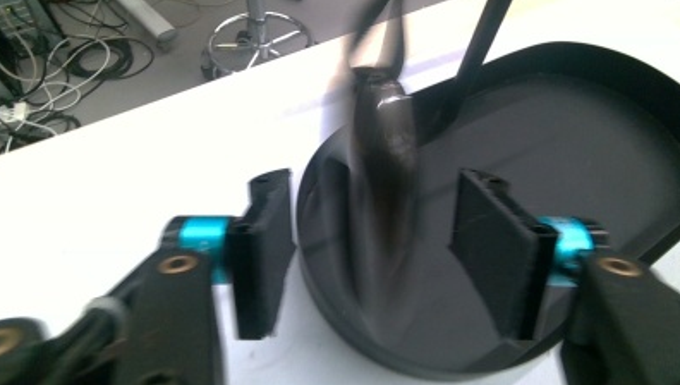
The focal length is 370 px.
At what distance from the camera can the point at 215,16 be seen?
1.380 metres

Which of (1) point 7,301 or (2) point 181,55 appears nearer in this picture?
(1) point 7,301

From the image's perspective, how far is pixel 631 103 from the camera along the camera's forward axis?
28.3 cm

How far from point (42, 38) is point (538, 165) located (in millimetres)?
1483

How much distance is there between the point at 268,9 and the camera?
4.635 ft

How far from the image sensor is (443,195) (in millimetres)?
233

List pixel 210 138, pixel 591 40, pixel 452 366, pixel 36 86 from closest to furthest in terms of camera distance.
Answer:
pixel 452 366 → pixel 210 138 → pixel 591 40 → pixel 36 86

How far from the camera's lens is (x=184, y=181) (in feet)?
0.748

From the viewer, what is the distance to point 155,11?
1275mm

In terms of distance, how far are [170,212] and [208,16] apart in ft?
4.567

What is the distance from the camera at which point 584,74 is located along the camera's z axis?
11.60 inches

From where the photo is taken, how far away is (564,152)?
0.852 ft

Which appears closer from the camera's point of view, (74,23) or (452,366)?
(452,366)

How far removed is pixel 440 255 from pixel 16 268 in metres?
0.225

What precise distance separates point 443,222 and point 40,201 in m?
0.235

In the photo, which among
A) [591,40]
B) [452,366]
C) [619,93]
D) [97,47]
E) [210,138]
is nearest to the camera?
[452,366]

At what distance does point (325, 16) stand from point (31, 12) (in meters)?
0.919

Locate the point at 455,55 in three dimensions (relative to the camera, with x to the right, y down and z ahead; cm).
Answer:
(10.3, -12.1, 33.0)

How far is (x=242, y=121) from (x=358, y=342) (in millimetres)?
167

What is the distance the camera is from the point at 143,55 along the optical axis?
4.042 feet

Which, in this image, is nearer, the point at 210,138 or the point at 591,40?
the point at 210,138

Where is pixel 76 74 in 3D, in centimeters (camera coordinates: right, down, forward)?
(-81.7, -36.5, 115.4)

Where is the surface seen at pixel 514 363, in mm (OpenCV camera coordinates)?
(80, 79, 169)
